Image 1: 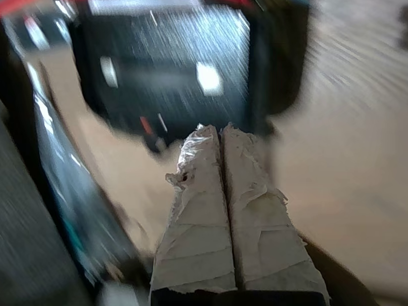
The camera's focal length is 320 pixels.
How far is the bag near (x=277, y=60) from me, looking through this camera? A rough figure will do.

402 millimetres

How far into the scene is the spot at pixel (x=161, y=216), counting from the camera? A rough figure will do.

815 millimetres

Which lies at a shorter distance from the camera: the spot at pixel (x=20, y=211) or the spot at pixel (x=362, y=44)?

The spot at pixel (x=362, y=44)

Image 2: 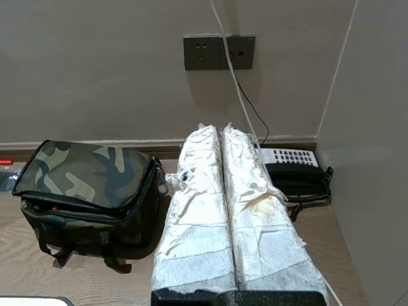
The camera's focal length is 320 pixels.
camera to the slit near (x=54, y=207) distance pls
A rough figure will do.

740 millimetres

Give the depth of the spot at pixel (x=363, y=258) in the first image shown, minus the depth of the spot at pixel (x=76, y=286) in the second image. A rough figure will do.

-133 millimetres

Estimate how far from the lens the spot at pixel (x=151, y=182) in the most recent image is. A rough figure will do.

781 millimetres

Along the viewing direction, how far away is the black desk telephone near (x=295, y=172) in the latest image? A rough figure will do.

905 millimetres

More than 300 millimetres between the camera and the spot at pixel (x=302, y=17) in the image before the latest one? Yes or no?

Yes

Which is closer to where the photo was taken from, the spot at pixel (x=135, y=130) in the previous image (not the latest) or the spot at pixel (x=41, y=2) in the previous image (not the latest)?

The spot at pixel (x=135, y=130) in the previous image (not the latest)

